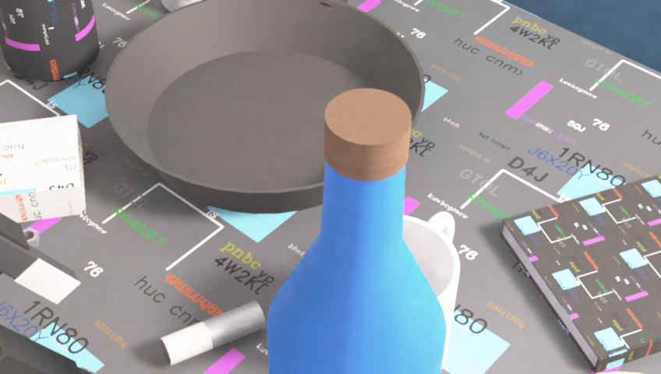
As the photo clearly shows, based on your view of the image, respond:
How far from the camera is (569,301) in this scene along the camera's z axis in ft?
2.183

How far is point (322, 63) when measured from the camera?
33.78 inches

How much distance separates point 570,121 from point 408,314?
1.491ft

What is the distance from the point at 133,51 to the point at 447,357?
35.0 centimetres

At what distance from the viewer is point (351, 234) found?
0.375 m

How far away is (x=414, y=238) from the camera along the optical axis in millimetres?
634

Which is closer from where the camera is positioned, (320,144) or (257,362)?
(257,362)

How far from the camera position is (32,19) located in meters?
0.790

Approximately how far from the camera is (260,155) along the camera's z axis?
2.547 feet

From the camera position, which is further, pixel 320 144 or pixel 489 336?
pixel 320 144

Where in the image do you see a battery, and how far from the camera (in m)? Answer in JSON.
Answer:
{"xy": [213, 333], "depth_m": 0.641}

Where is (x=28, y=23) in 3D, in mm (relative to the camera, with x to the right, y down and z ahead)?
(-233, -126, 793)

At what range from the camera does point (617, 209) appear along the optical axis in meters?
0.726

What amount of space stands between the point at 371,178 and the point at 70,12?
0.514 m

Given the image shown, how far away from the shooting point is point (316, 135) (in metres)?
0.793

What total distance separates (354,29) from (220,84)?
11.8 centimetres

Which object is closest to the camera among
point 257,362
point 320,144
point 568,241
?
point 257,362

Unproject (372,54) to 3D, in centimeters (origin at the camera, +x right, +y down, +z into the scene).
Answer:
(3.4, -10.7, 83.6)
